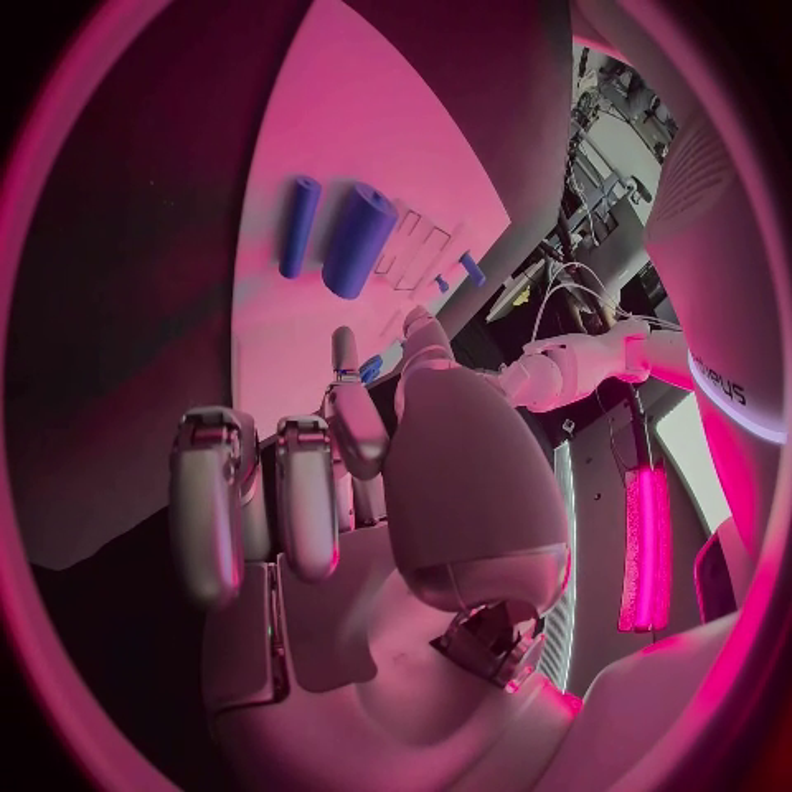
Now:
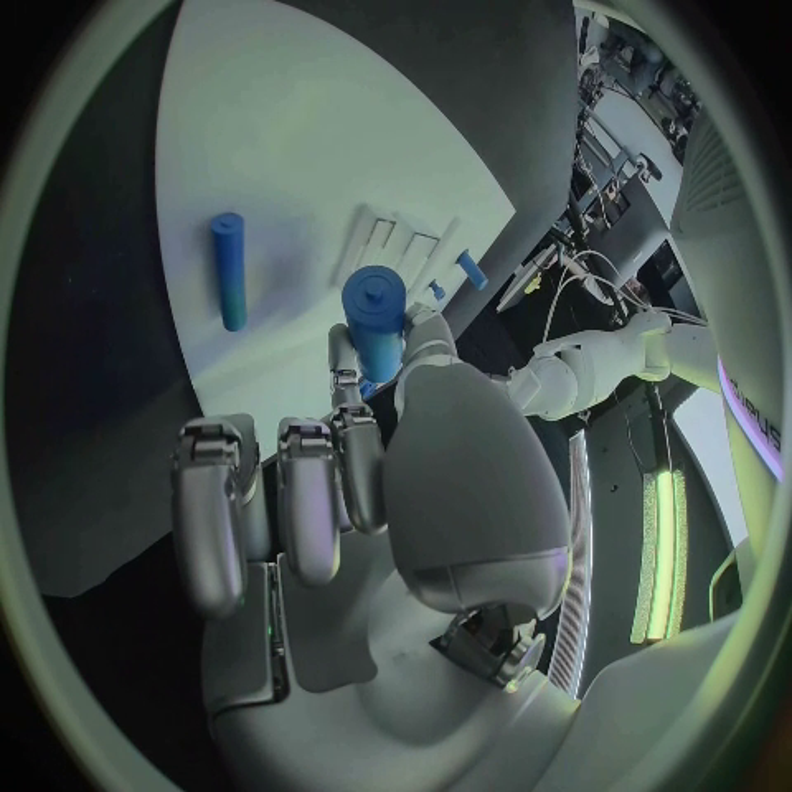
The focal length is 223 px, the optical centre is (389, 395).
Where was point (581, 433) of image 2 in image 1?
[565, 443]
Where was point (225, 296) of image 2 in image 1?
[291, 243]
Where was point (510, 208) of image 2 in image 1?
[506, 218]
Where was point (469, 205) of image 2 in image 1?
[474, 211]
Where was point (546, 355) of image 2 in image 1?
[535, 353]
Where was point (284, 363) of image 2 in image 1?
[309, 331]
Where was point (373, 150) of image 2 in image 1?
[412, 156]
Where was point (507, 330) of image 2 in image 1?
[495, 341]
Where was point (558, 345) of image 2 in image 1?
[545, 344]
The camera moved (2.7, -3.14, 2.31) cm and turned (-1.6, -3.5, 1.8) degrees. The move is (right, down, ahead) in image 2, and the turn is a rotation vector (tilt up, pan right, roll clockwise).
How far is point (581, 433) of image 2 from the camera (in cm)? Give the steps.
In image 1: (565, 443)
Lens distortion: too large to triangulate
Depth by eye ≈ 252.5 cm
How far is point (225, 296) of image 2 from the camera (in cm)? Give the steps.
In image 1: (291, 243)
Lens distortion: too large to triangulate
Depth by eye ≈ 8.3 cm
